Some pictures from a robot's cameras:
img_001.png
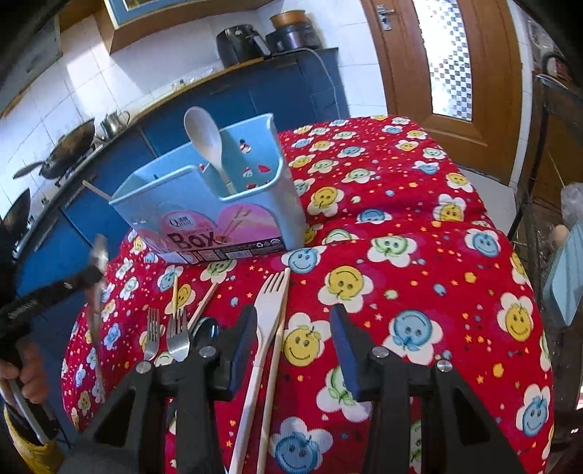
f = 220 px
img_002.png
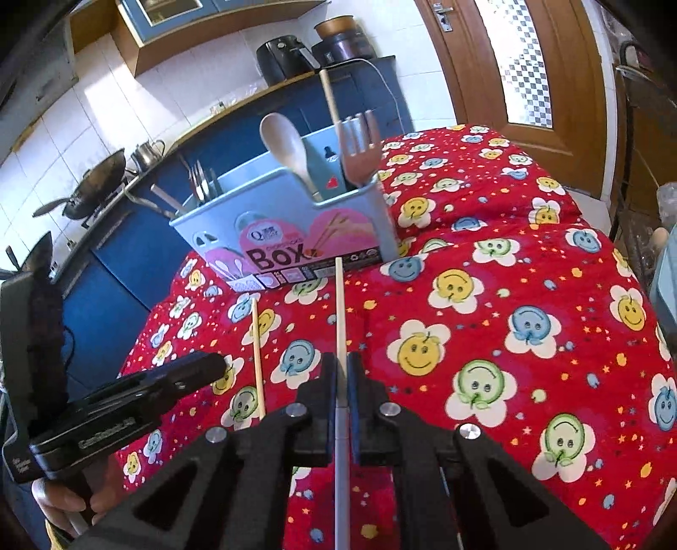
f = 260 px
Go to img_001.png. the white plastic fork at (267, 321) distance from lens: 153 millimeters
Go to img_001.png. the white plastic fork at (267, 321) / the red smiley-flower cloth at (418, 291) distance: 109 millimeters
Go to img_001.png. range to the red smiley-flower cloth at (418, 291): 137 millimeters
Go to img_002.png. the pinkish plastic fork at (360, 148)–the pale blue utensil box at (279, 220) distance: 84 millimeters
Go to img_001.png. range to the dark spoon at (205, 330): 158 millimeters
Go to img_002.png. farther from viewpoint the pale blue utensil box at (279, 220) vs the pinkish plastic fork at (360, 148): The pale blue utensil box
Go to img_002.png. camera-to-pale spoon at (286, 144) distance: 185 millimeters
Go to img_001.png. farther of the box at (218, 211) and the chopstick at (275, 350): The box
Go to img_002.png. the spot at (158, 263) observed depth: 632 millimeters
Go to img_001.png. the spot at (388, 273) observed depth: 154 millimeters
